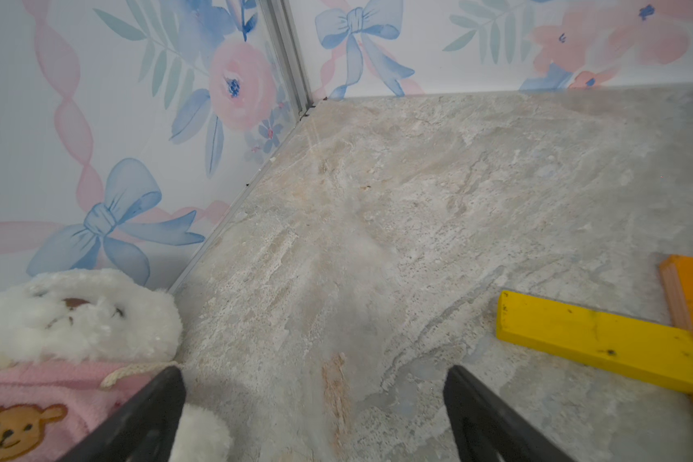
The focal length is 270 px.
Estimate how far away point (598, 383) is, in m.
0.159
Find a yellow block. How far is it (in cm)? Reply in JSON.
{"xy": [591, 338], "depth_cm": 16.1}
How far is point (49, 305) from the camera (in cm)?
17.8
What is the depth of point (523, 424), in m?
0.066
